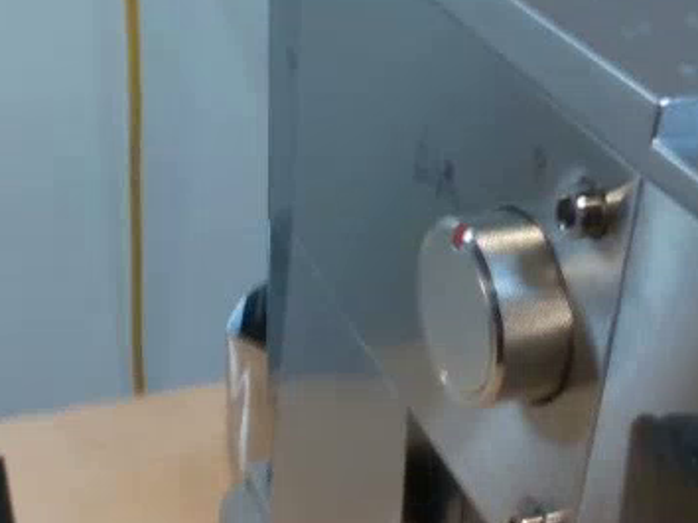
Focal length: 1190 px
Does the camera see the surface at 618,28 at a greater distance than the espresso machine seen at 334,141? Answer: no
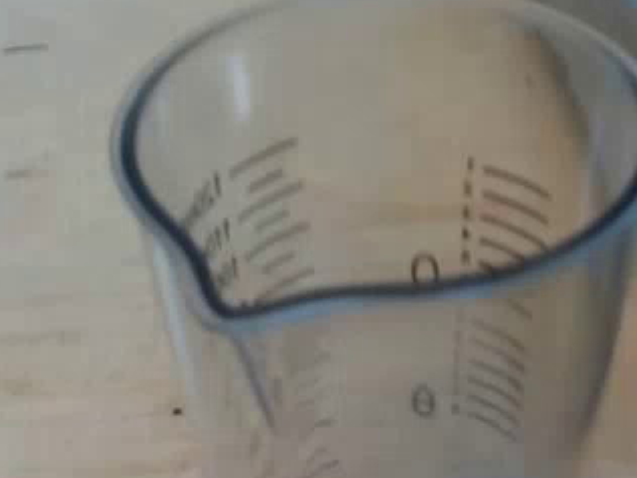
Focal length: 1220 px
Does the camera see the surface at 583,152 at a greater distance than the surface at 156,436? Answer: no
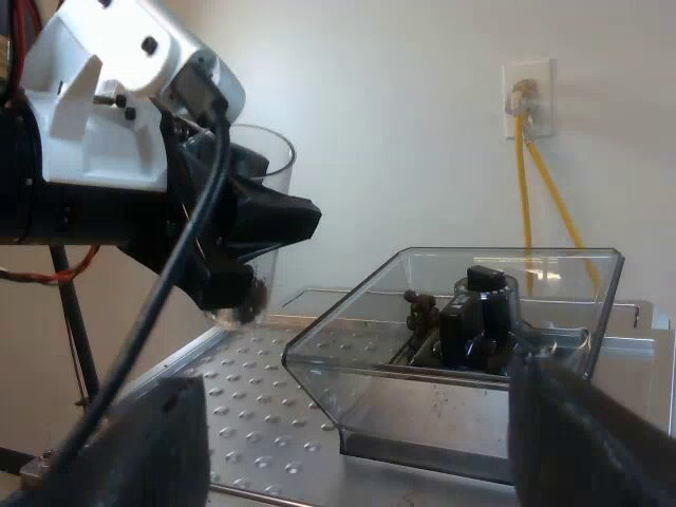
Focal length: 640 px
Does the camera see the hopper seen at 465,317 at a greater distance than the surface at 513,108? Answer: no
